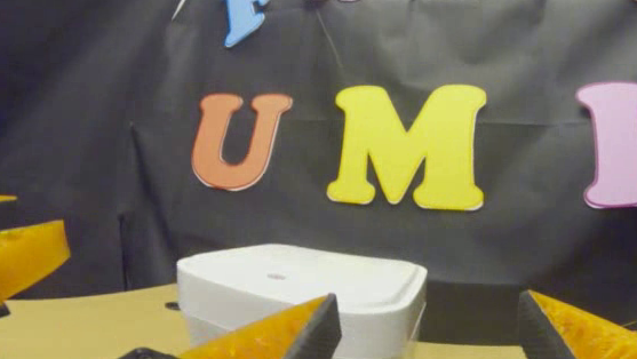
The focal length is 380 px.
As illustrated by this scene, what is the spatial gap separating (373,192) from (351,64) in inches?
14.38

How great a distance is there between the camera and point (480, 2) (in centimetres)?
71.6

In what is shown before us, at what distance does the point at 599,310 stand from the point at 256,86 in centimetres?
105.8

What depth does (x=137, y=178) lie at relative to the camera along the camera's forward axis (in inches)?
44.92

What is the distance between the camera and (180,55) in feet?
3.881

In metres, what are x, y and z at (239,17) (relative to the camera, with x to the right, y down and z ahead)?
(-0.304, -0.595, 1.111)

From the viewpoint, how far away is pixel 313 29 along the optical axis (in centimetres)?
94.7

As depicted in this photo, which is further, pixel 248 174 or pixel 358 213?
pixel 248 174

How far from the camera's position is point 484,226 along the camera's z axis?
0.661 meters

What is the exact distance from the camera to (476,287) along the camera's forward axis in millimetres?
653

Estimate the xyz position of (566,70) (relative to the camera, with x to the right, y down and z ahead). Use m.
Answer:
(0.511, -0.259, 0.600)

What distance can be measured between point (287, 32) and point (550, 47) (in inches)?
28.54

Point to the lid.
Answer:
[302, 277]

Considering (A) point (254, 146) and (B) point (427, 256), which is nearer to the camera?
(B) point (427, 256)

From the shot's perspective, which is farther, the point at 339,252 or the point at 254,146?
the point at 254,146

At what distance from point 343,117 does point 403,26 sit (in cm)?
30.0

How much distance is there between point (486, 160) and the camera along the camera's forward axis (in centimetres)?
67.5

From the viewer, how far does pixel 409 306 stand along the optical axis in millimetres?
255
